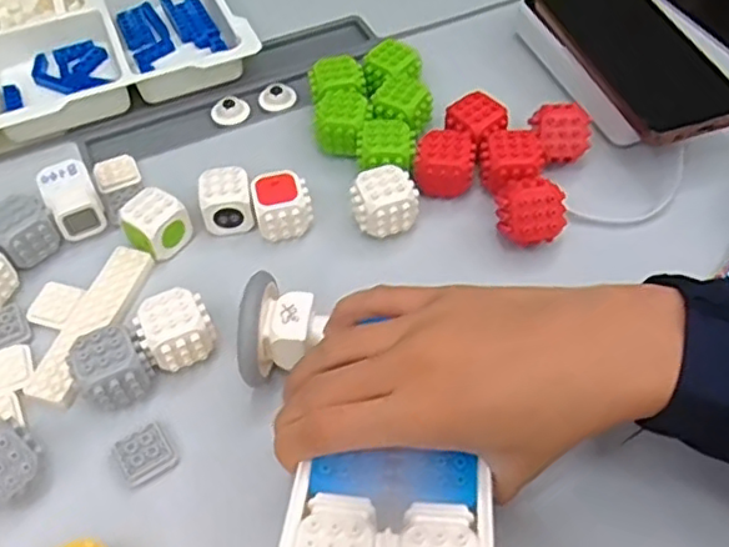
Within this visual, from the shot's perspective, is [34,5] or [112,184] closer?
[112,184]

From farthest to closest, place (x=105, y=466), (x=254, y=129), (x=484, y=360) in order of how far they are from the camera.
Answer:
(x=254, y=129) → (x=105, y=466) → (x=484, y=360)

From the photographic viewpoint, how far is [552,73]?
1.734ft

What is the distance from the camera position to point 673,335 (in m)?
0.26

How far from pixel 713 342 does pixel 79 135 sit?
0.43 metres

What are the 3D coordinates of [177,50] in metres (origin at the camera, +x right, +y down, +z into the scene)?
(-0.145, -0.174, 0.566)

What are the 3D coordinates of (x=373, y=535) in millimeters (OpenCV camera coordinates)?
(4, 101, 279)

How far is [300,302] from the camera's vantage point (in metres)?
0.37

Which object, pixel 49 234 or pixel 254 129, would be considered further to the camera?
pixel 254 129

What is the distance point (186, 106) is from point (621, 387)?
0.39 metres

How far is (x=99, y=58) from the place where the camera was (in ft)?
1.85

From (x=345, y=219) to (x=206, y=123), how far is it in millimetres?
146

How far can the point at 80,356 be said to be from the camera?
0.36 m

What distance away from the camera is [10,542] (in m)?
0.34

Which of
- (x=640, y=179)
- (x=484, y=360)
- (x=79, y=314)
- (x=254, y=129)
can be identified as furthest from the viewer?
(x=254, y=129)

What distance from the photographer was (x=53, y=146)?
0.51 meters

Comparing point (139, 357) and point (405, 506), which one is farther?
point (139, 357)

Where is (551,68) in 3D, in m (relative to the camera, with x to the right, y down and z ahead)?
(0.136, -0.150, 0.527)

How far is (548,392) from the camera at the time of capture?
0.27 metres

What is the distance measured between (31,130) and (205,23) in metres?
0.16

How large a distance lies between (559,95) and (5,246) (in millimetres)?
383

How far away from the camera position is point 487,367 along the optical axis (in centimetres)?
27.3

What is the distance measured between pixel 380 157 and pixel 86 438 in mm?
232
